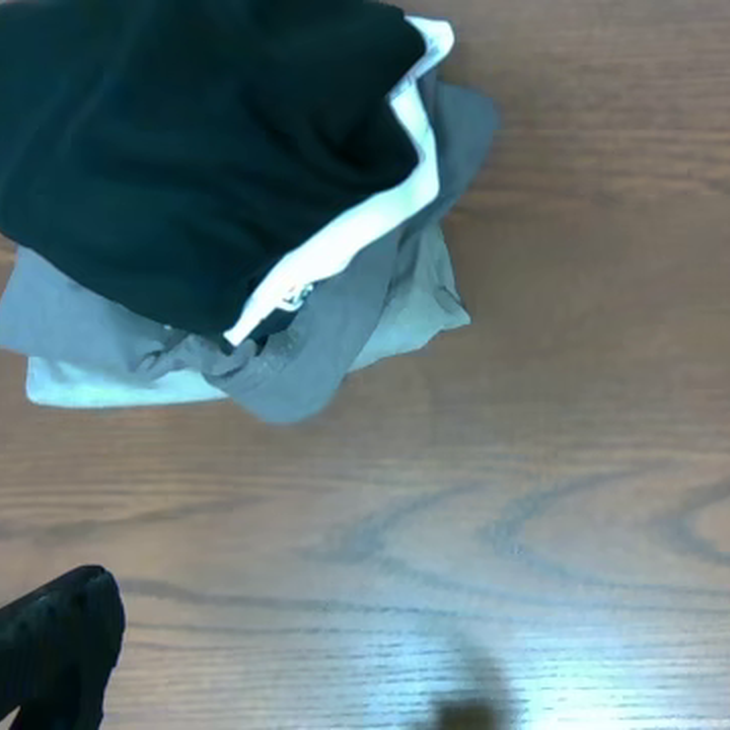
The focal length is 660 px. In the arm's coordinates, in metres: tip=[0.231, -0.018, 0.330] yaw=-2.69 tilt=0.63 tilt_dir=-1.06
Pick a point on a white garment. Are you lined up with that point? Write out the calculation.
White garment: at (321, 256)
Spot straight below the gripper: (451, 506)
Offset right in the picture ≈ -0.068 m
Offset up in the picture ≈ 0.132 m
Picture right, in the arm's axes = (cos(yaw), sin(yaw)) = (cos(-2.69), sin(-2.69)) = (-0.900, -0.436)
Picture up, in the arm's axes = (-sin(yaw), cos(yaw)) = (0.436, -0.900)
Move = offset right × picture right + offset up × picture up = -0.068 × (-0.900, -0.436) + 0.132 × (0.436, -0.900) = (0.119, -0.089) m
New position = tip + move = (0.231, -0.018) + (0.119, -0.089) = (0.350, -0.107) m
Distance to move = √(0.119² + (-0.089)²) = 0.149 m
Lined up (within 0.02 m)? 0.149 ≥ 0.02, so no
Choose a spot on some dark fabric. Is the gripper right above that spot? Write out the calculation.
Dark fabric: at (177, 128)
Spot straight below the gripper: (451, 506)
Offset right in the picture ≈ -0.119 m
Offset up in the picture ≈ 0.165 m
Picture right, in the arm's axes = (cos(yaw), sin(yaw)) = (cos(-2.69), sin(-2.69)) = (-0.900, -0.436)
Picture up, in the arm's axes = (-sin(yaw), cos(yaw)) = (0.436, -0.900)
Move = offset right × picture right + offset up × picture up = -0.119 × (-0.900, -0.436) + 0.165 × (0.436, -0.900) = (0.179, -0.097) m
New position = tip + move = (0.231, -0.018) + (0.179, -0.097) = (0.410, -0.115) m
Distance to move = √(0.179² + (-0.097)²) = 0.204 m
Lined up (within 0.02 m)? 0.204 ≥ 0.02, so no
